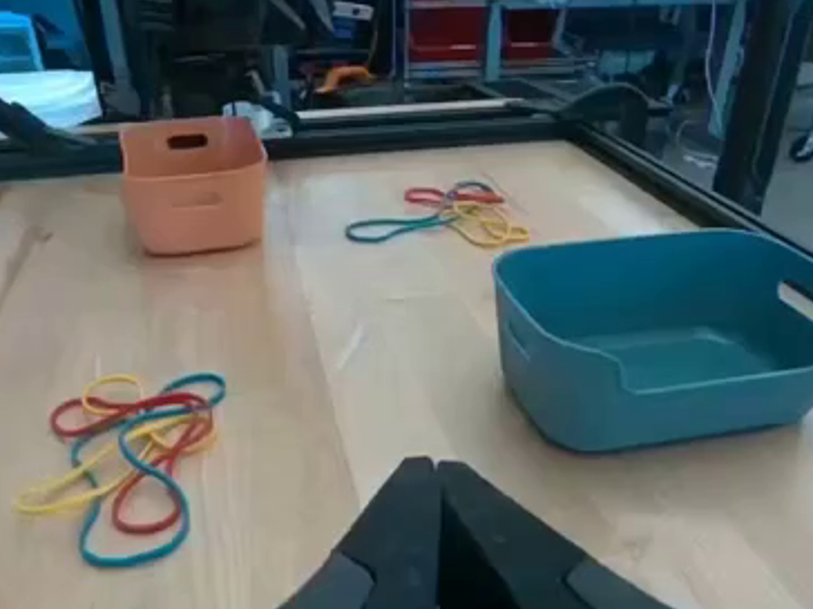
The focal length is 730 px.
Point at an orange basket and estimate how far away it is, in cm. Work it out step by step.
Location: (193, 179)
Opposite edges: (123, 188), (263, 182)
Apparent size = sqrt((263 - 123)^2 + (188 - 182)^2) = 140 px
Actual size: about 9.2 cm
Distance from the camera = focal length * actual size / apparent size = 730 * 9.2 / 140 = 48.0 cm
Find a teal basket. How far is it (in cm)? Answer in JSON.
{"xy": [660, 342], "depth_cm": 39.2}
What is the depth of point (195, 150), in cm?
60.2
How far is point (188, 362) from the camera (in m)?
0.392
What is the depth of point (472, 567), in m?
0.080
